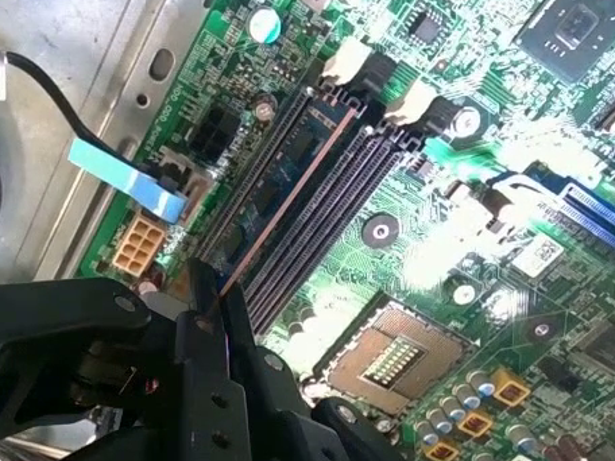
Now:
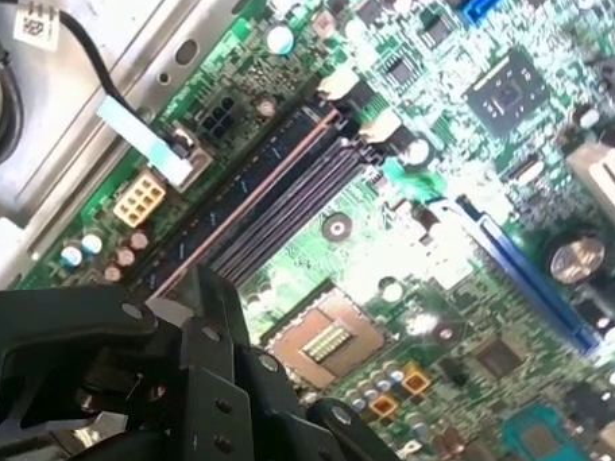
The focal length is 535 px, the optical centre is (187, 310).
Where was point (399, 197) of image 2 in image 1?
[452, 180]
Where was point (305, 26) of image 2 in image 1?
[294, 1]
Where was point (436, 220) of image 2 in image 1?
[505, 201]
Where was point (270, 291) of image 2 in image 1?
[314, 317]
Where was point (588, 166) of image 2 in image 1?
out of view
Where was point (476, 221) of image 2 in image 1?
[559, 193]
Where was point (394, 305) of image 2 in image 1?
[468, 307]
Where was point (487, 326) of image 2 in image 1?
[595, 312]
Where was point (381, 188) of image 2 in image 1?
[426, 174]
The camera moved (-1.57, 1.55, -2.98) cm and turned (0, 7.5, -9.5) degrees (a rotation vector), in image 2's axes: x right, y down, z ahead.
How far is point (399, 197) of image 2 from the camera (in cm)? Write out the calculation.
In image 1: (452, 180)
Lens distortion: small
With the camera's turn undone = (452, 180) rotated by (0, -7.5, 9.5) degrees = (386, 225)
Parallax in y = 225 − 197 = 28 px
Pixels from centre = 225 − 310 = -85 px
Depth = (focal length × move down − pixels from centre × move ahead) ÷ parallax = (535 × 1.55 − (-85) × (-2.98)) ÷ 28 = (829.25 − 253.3) ÷ 28 = 575.95 ÷ 28 = 20.6 cm
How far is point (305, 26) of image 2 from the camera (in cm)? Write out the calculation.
In image 1: (294, 1)
Lens distortion: small
With the camera's turn undone = (294, 1) rotated by (0, -7.5, 9.5) degrees = (271, 24)
Parallax in x = 271 − 305 = -34 px
Pixels from centre = 271 − 187 = 84 px
Depth = (focal length × move right − pixels from centre × move ahead) ÷ parallax = (535 × (-1.57) − 84 × (-2.98)) ÷ (-34) = (-839.95 − (-250.32)) ÷ (-34) = -589.63 ÷ (-34) = 17.3 cm
